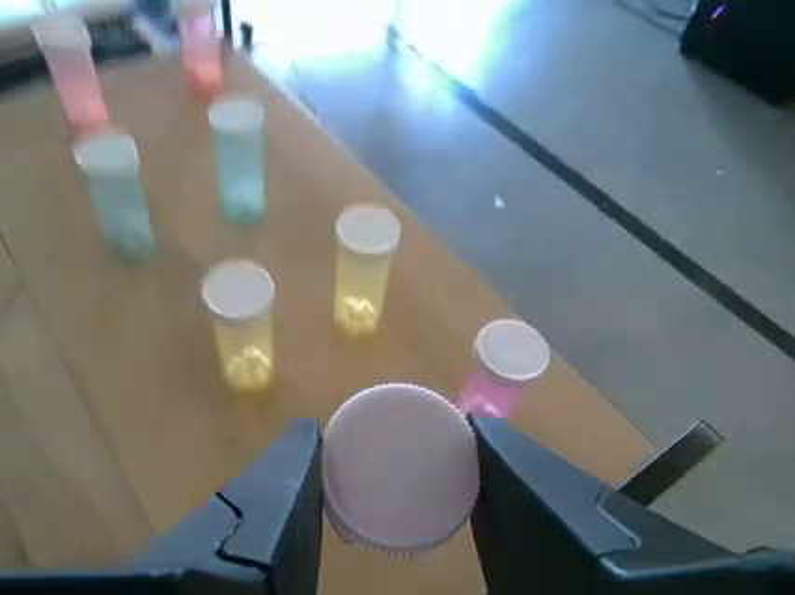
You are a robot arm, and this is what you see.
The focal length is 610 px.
> Please tell me the depth of the white cap at (239, 286) as seen from the camera.
22.4 cm.
> Does the width of the white cap at (239, 286) exceed 1 cm? Answer yes or no.
Yes.
